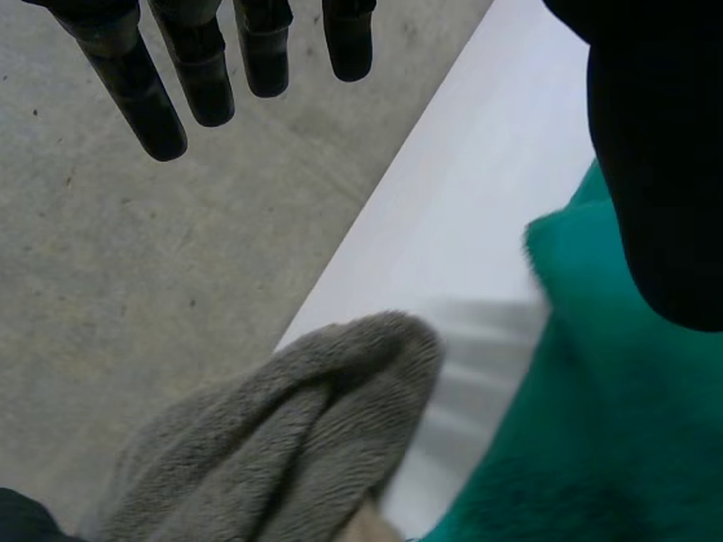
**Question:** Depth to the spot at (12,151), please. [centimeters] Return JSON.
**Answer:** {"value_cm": 46.1}

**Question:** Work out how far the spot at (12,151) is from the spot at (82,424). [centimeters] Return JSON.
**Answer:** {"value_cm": 26.2}

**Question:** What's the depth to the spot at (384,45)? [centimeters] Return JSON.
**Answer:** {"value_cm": 61.9}

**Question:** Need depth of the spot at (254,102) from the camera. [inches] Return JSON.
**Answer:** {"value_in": 21.7}

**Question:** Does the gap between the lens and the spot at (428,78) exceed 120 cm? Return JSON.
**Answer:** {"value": false}

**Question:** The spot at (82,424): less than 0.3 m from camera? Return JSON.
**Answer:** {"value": false}

